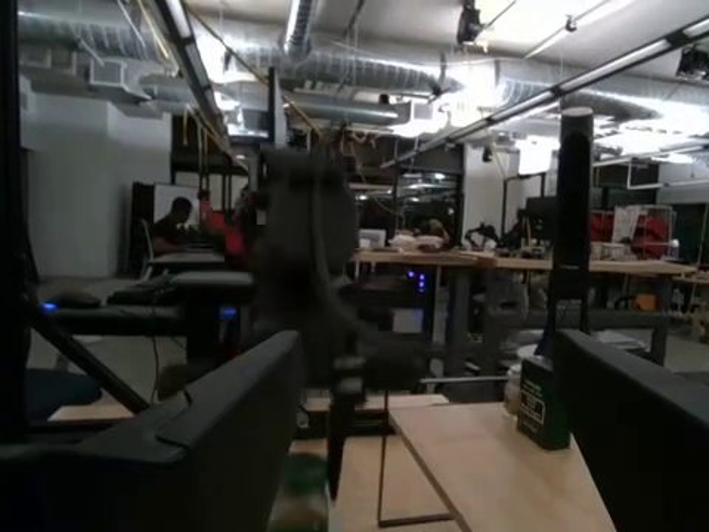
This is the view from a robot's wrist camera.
[request] The spot at (480, 277) or the spot at (316, 70), farther from camera?
[reply] The spot at (316, 70).
[request] How far is it from the spot at (480, 277) over to the spot at (393, 176)?
[reply] Roughly 279 cm.
[request] Give me the depth of the spot at (393, 176).
[reply] Roughly 533 cm.
[request] What's the depth of the spot at (635, 234) in this frame?
[reply] Roughly 467 cm.
[request] How far into the scene is the spot at (370, 300), counting from the camera?
[reply] Roughly 310 cm.
[request] Please identify which of the spot at (172, 281) and the spot at (405, 43) is nearest the camera.
[reply] The spot at (172, 281).
